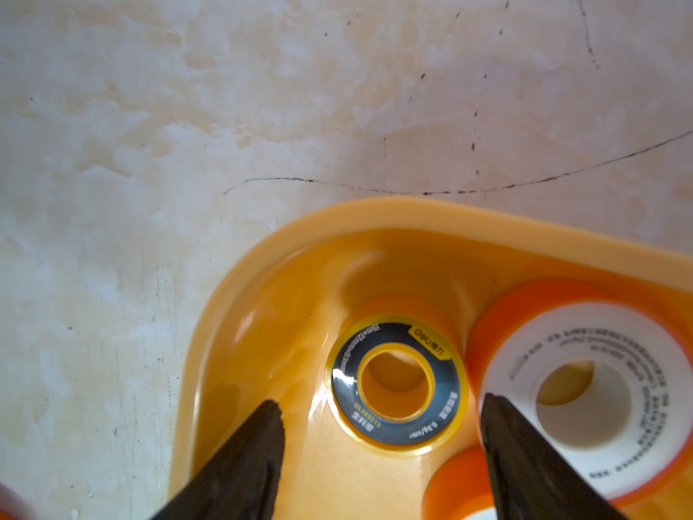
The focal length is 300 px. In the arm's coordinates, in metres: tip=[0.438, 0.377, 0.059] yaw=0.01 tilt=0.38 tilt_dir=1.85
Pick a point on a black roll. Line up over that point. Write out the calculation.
Black roll: at (396, 386)
Going straight down, the gripper lands at: (390, 385)
Offset right in the picture ~ 0.002 m
Offset up in the picture ~ -0.001 m
Picture right, in the arm's axes = (cos(yaw), sin(yaw)) = (cos(0.01), sin(0.01)) = (1.000, 0.010)
Picture up, in the arm's axes = (-sin(yaw), cos(yaw)) = (-0.010, 1.000)
Move = offset right * picture right + offset up * picture up = 0.002 * (1.000, 0.010) + (-0.001) * (-0.010, 1.000) = (0.002, -0.001) m
New position = tip + move = (0.438, 0.377) + (0.002, -0.001) = (0.440, 0.376) m
Length of the move = sqrt(0.002**2 + (-0.001)**2) = 0.002 m
Already lined up (within 0.02 m)? 0.002 < 0.02, so yes
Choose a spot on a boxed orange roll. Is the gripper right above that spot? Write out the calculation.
Boxed orange roll: at (591, 393)
Going straight down, the gripper lands at: (390, 385)
Offset right in the picture ~ 0.074 m
Offset up in the picture ~ -0.001 m
Picture right, in the arm's axes = (cos(yaw), sin(yaw)) = (cos(0.01), sin(0.01)) = (1.000, 0.010)
Picture up, in the arm's axes = (-sin(yaw), cos(yaw)) = (-0.010, 1.000)
Move = offset right * picture right + offset up * picture up = 0.074 * (1.000, 0.010) + (-0.001) * (-0.010, 1.000) = (0.074, 0.000) m
New position = tip + move = (0.438, 0.377) + (0.074, 0.000) = (0.512, 0.377) m
Length of the move = sqrt(0.074**2 + 0.000**2) = 0.074 m
Lined up (within 0.02 m)? 0.074 >= 0.02, so no
